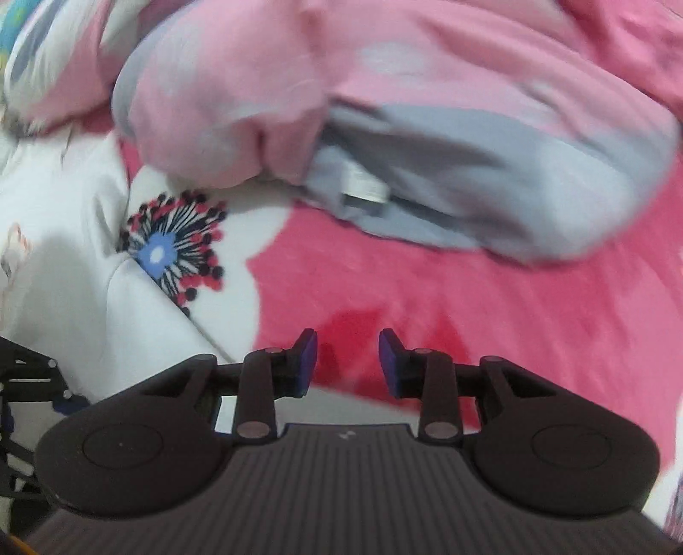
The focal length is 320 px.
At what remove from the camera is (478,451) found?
5.1cm

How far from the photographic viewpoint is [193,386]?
71 mm

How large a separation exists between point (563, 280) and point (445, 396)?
189mm

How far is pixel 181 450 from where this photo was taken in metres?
0.049

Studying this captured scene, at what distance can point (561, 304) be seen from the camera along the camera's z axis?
0.193m

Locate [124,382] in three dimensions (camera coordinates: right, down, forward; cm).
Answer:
(-16.3, 7.5, 18.1)

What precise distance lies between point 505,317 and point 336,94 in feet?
0.583

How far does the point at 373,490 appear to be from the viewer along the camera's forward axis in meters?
0.044

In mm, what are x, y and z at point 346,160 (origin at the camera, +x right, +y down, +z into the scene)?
(-1, -78, 202)

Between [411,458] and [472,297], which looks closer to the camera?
[411,458]

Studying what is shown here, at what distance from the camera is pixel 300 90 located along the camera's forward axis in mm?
161

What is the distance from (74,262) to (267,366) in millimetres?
279

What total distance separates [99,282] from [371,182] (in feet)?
0.785

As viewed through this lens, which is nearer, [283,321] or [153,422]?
[153,422]

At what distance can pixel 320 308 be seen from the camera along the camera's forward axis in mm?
205

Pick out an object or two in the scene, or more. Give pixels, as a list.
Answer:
- white garment [60, 273]

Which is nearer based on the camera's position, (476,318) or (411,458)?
(411,458)

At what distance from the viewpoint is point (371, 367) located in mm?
190
